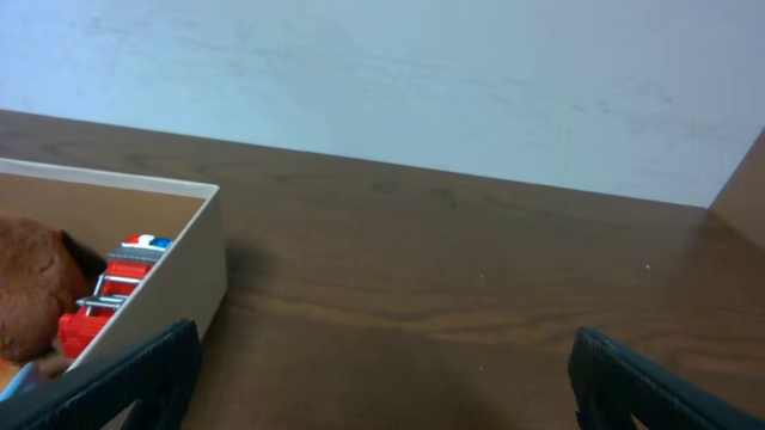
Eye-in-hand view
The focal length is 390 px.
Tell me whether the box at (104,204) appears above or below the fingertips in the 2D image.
In the 2D image, the box at (104,204) is above the fingertips.
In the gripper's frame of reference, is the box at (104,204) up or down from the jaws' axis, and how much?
The gripper's vertical error to the box at (104,204), expressed in its own frame, is 4.2 centimetres down.
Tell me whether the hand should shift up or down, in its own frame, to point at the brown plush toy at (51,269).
In gripper coordinates, pointing straight at the brown plush toy at (51,269) requires the gripper to move down.
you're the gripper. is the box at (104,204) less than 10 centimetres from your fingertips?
no
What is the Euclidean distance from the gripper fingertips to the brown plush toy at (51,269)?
The distance separating the brown plush toy at (51,269) from the fingertips is 24.8 centimetres.
